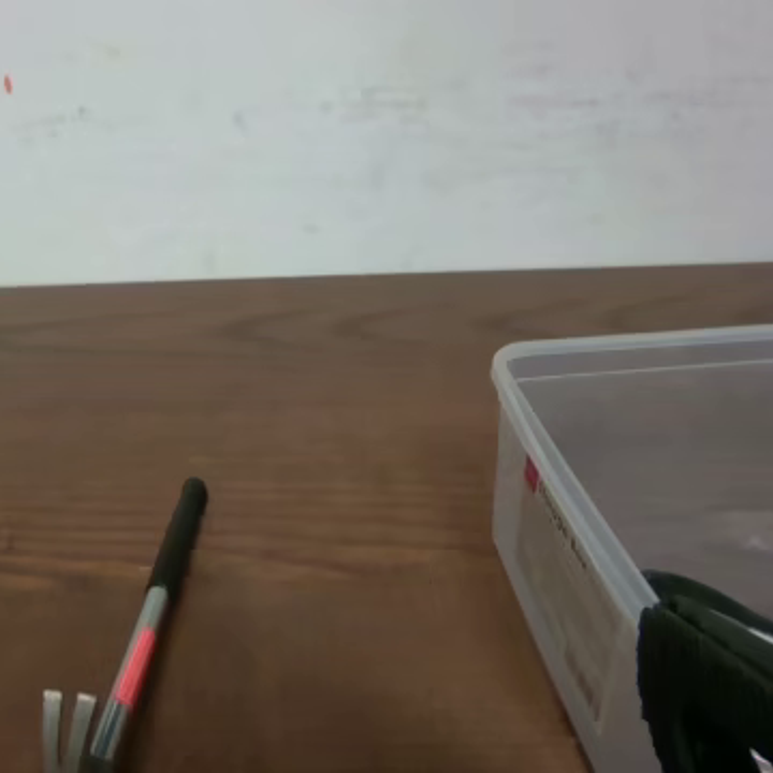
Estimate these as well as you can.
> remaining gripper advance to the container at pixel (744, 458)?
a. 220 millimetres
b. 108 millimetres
a
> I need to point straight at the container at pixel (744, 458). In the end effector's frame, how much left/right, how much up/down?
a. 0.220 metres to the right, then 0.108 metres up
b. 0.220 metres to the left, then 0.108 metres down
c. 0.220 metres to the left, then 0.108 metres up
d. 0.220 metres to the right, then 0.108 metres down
d
